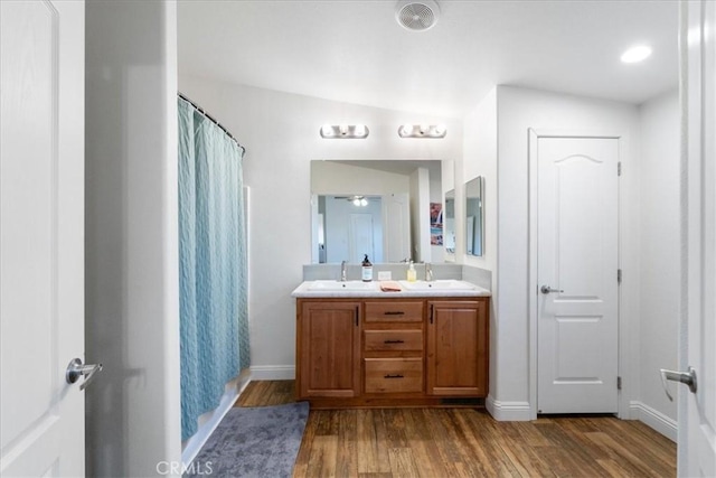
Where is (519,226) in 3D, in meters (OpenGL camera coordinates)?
(1.16, 0.09, -2.18)

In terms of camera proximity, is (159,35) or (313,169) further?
(313,169)

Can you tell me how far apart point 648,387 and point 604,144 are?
173cm

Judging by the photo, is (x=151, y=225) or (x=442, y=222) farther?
(x=442, y=222)

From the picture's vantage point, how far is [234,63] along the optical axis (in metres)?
2.37

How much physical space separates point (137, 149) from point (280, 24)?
1.28 metres

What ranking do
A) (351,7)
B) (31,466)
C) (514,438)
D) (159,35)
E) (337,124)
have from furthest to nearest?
(337,124) → (514,438) → (351,7) → (159,35) → (31,466)

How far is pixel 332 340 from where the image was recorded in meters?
2.25

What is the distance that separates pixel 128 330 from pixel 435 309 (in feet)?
6.05

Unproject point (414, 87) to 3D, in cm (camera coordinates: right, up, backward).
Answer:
(44, 117, -236)

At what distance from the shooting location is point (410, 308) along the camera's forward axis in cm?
227

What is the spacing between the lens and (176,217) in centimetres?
111

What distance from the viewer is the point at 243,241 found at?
2586 mm

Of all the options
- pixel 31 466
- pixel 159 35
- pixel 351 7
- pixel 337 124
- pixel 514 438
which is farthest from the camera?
pixel 337 124

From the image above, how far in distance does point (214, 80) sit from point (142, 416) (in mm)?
2686

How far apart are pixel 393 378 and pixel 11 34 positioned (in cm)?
238

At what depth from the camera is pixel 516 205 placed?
85.9 inches

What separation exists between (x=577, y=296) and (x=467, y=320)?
0.80m

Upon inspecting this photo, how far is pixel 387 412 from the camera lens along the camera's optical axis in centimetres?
226

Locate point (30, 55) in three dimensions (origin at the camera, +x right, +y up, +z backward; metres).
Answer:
(-0.70, 0.40, -0.66)

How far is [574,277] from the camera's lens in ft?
7.22

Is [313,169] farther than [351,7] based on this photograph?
Yes

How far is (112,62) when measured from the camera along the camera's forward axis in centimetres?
102
